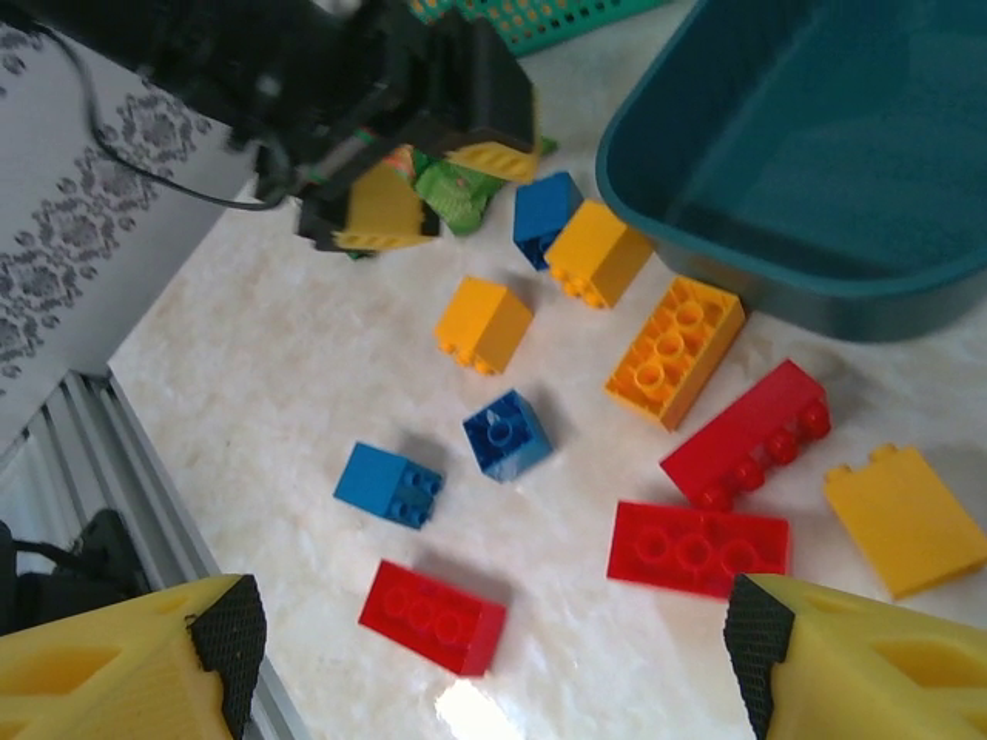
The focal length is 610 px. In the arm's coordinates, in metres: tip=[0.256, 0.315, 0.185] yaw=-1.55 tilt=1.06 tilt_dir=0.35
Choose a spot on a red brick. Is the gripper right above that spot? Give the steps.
Red brick: at (434, 617)
Spot straight below the gripper: (727, 669)
Gap right in the image: about -0.117 m
Gap up in the image: about 0.024 m
Image right, in the arm's axes = (cos(yaw), sin(yaw)) = (cos(-1.55), sin(-1.55)) = (0.021, -1.000)
Image up, in the arm's axes = (-sin(yaw), cos(yaw)) = (1.000, 0.021)
Move = gap right * image right + gap up * image up = -0.117 * (0.021, -1.000) + 0.024 * (1.000, 0.021) = (0.022, 0.118) m
Goal = tip + move = (0.256, 0.315) + (0.022, 0.118) = (0.278, 0.433) m
Distance to move = sqrt(0.022^2 + 0.118^2) = 0.120 m
Lined up (within 0.02 m)? 0.120 >= 0.02, so no
